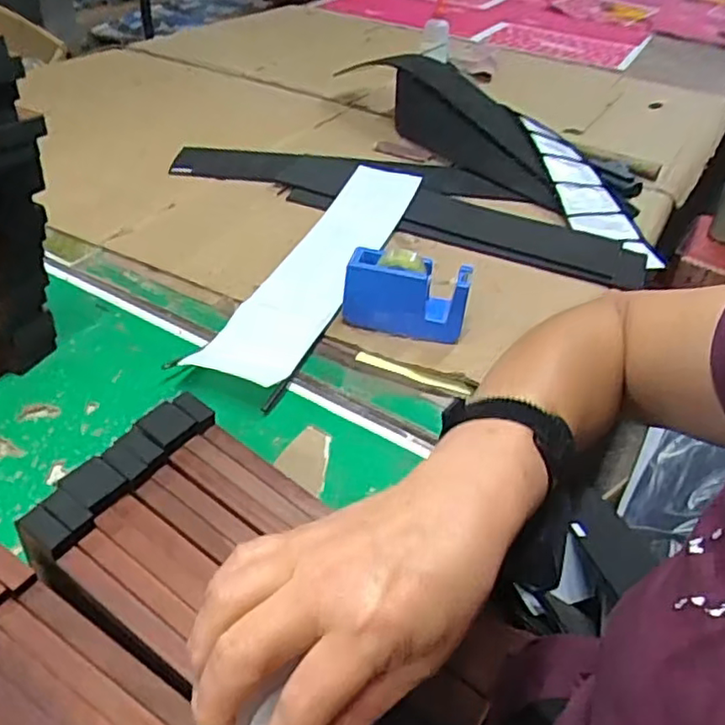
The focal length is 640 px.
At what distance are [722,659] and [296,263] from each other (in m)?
0.61

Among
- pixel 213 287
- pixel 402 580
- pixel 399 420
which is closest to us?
pixel 402 580

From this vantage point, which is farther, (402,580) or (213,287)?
(213,287)

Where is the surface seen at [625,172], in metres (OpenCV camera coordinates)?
(0.427, -0.308, 1.045)

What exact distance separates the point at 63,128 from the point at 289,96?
49.4 cm

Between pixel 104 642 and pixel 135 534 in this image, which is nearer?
pixel 104 642

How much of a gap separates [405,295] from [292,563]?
0.47 meters

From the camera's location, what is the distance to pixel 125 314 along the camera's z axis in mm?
713

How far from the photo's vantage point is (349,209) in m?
0.86

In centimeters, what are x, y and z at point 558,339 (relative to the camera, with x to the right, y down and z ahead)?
(12.2, -1.4, 40.3)

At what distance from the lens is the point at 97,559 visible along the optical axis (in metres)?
0.41

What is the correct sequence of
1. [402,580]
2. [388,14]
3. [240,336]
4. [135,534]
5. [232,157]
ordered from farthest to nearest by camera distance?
[388,14]
[232,157]
[240,336]
[135,534]
[402,580]

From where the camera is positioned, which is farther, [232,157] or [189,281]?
[232,157]

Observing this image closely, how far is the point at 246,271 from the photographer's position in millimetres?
780

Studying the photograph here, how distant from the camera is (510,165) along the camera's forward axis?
1.02m

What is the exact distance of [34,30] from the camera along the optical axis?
51.88 inches

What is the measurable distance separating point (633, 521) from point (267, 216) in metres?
0.72

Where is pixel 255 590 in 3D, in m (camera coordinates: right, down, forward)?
(-0.042, 0.090, 0.253)

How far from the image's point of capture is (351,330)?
2.289 feet

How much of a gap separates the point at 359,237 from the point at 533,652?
0.54 m

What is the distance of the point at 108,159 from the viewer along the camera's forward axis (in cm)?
143.7

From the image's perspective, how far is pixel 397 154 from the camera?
108.6 cm

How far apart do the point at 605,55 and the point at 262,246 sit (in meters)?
1.34
